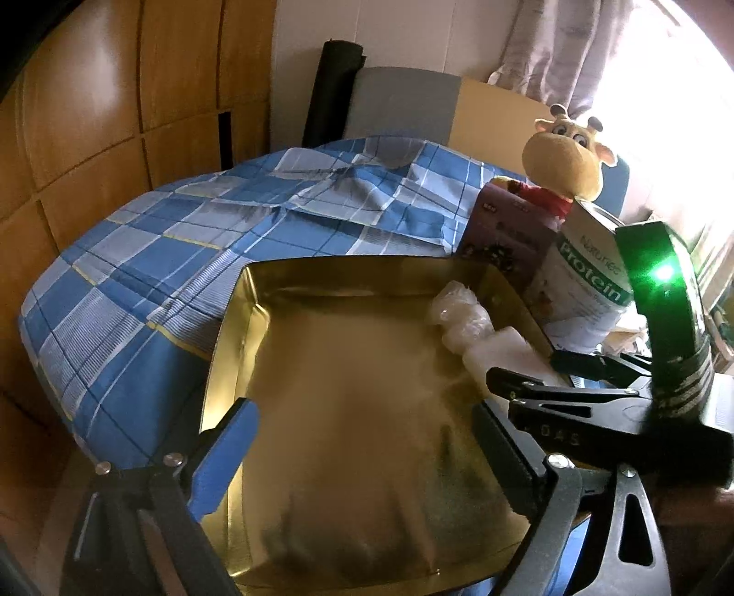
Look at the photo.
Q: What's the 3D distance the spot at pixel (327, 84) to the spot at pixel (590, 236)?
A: 110.2 centimetres
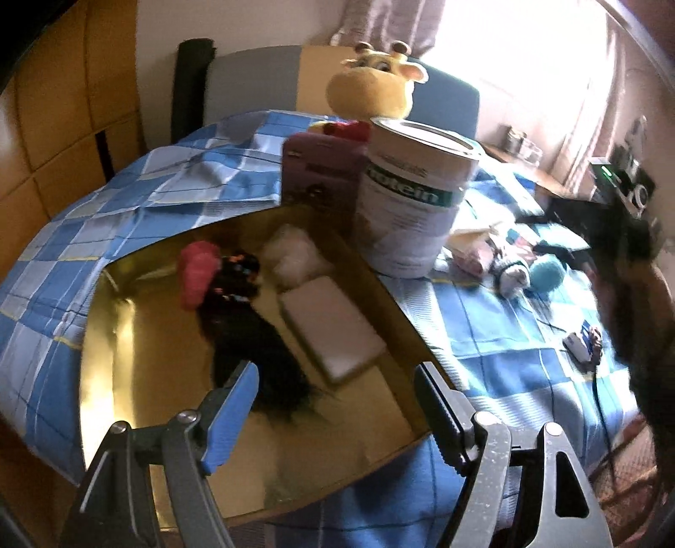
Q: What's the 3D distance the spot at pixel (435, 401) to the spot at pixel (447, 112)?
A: 111.5 centimetres
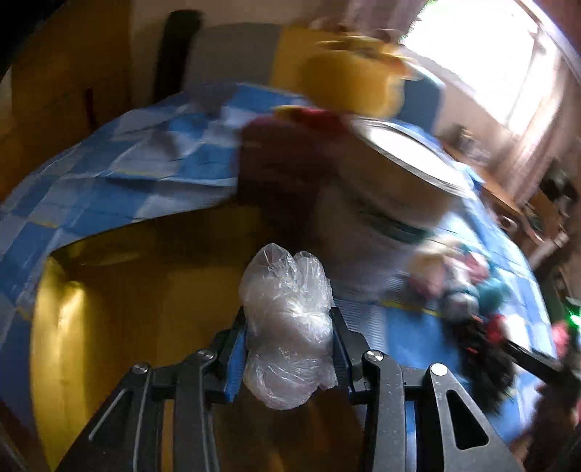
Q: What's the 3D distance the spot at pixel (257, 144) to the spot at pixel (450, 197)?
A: 18.0 centimetres
